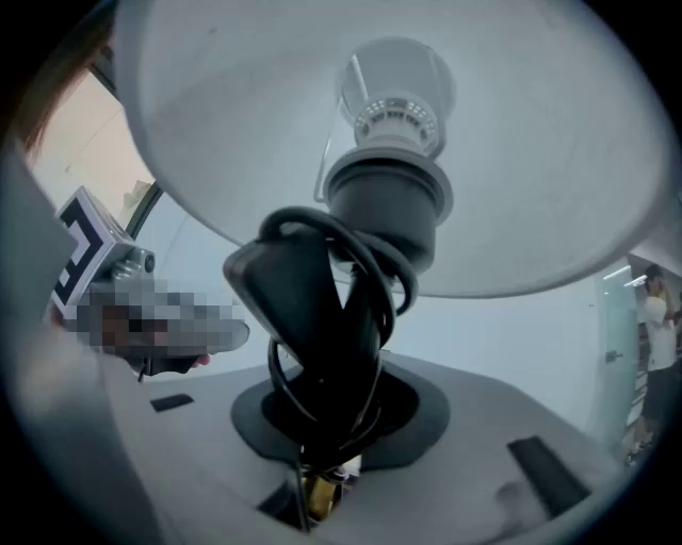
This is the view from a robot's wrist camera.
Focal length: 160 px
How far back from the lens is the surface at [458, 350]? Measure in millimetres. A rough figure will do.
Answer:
727
